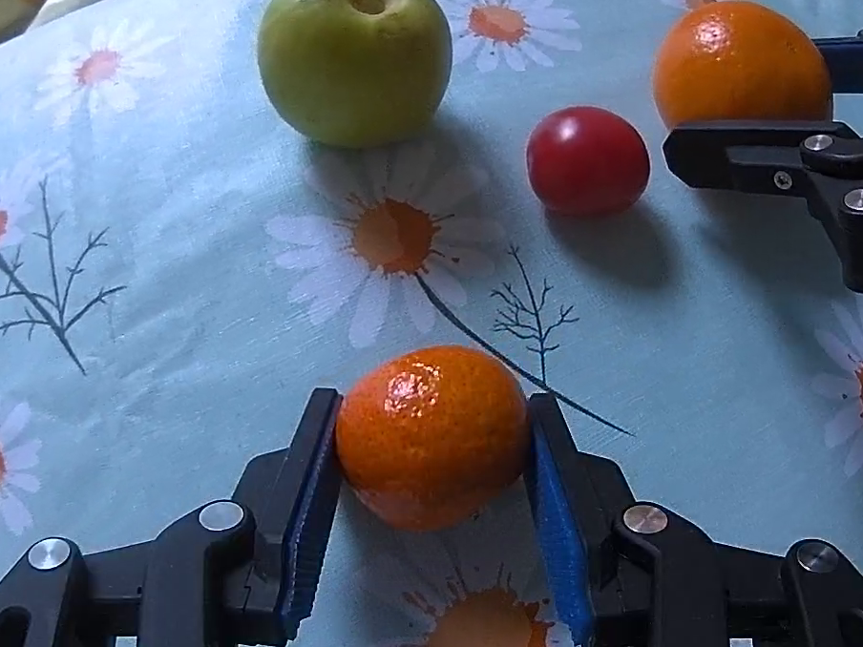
If the picture loses rows of pixels from its bottom, does the mandarin seen at (431, 433) outlast the green apple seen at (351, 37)?
no

Cropping slivers off the image's upper edge, which object is lost sooner, the mandarin seen at (431, 433) or the green apple?
the green apple

